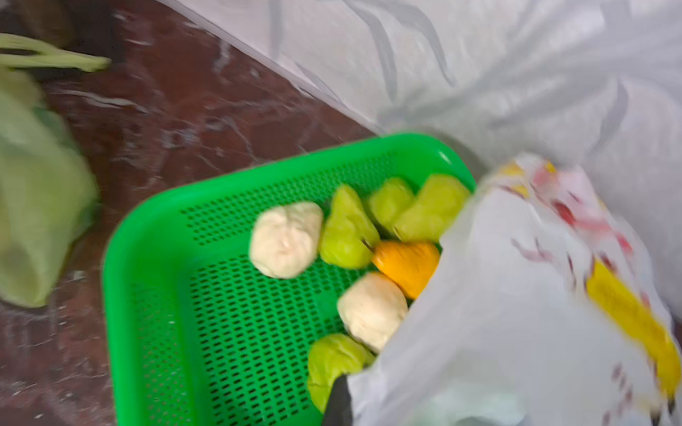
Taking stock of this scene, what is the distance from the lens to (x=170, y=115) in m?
0.495

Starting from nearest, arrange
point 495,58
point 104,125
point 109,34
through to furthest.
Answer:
point 495,58, point 104,125, point 109,34

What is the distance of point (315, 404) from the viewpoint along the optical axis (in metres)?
0.351

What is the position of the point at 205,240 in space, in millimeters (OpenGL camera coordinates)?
(-152, -28, -409)

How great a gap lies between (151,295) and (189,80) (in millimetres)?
312

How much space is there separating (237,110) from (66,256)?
26.1cm

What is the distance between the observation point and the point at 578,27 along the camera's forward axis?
32.6 cm

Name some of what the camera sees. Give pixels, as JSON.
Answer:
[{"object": "white printed plastic bag", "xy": [513, 308]}]

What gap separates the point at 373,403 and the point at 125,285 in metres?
0.302

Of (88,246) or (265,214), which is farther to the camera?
(88,246)

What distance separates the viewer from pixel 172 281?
0.394 meters

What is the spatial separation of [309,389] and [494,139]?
36.3 cm

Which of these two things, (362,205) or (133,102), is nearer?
(362,205)

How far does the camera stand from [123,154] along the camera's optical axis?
0.463 metres

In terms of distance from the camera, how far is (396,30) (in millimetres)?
428

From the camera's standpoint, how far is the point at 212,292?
40.9 cm

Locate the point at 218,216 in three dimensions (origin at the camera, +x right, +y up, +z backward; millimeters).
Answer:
(-131, -2, -389)

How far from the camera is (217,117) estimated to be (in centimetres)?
50.4
